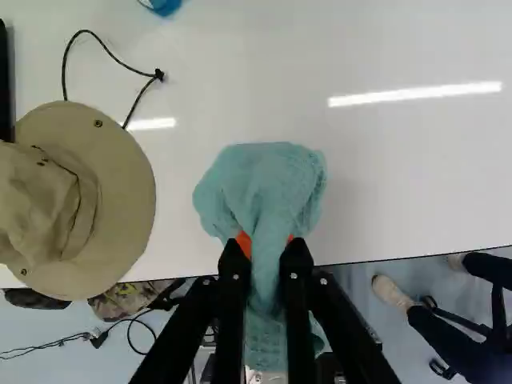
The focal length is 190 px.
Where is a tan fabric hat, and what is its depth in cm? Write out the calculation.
Pixel: (121, 184)
Endpoints: (77, 299), (78, 103)
Span in the image = √((78 − 77)² + (299 − 103)²) = 196 px
Actual span ≈ 31.5 cm
Depth = focal length × actual span ÷ span in the image = 190 × 31.5 ÷ 196 = 30.5 cm
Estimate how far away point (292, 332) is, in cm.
9.1
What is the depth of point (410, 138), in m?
0.281
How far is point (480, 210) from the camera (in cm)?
27.5
